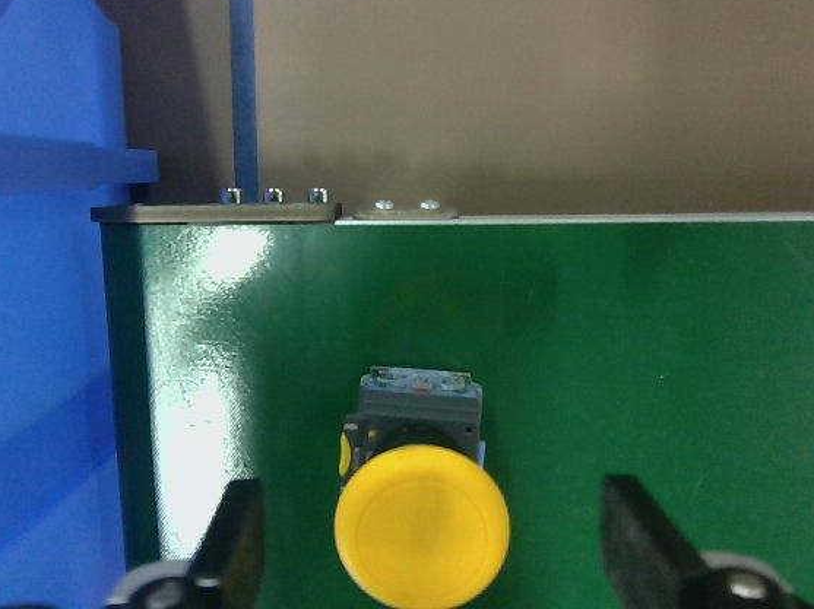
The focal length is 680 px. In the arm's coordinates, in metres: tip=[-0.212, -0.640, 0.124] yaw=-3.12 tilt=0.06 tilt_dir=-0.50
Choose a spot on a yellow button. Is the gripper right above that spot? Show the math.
Yellow button: at (421, 514)
Where the gripper would land: (427, 497)
Error right in the image ≈ -0.002 m
Error up in the image ≈ -0.004 m
Image right, in the arm's axes = (cos(yaw), sin(yaw)) = (cos(-3.12), sin(-3.12)) = (-1.000, -0.022)
Image up, in the arm's axes = (-sin(yaw), cos(yaw)) = (0.022, -1.000)
Move = error right * image right + error up * image up = -0.002 * (-1.000, -0.022) + (-0.004) * (0.022, -1.000) = (0.002, 0.004) m
New position = tip + move = (-0.212, -0.640) + (0.002, 0.004) = (-0.210, -0.636) m
Distance to move = sqrt(0.002^2 + 0.004^2) = 0.004 m
Lined up (within 0.02 m)? 0.004 < 0.02, so yes
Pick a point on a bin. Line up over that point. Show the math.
Bin: at (12, 86)
Where the gripper would land: (427, 497)
Error right in the image ≈ -0.113 m
Error up in the image ≈ 0.105 m
Image right, in the arm's axes = (cos(yaw), sin(yaw)) = (cos(-3.12), sin(-3.12)) = (-1.000, -0.022)
Image up, in the arm's axes = (-sin(yaw), cos(yaw)) = (0.022, -1.000)
Move = error right * image right + error up * image up = -0.113 * (-1.000, -0.022) + 0.105 * (0.022, -1.000) = (0.115, -0.103) m
New position = tip + move = (-0.212, -0.640) + (0.115, -0.103) = (-0.097, -0.743) m
Distance to move = sqrt(0.115^2 + (-0.103)^2) = 0.154 m
Already lined up (within 0.02 m)? 0.154 >= 0.02, so no
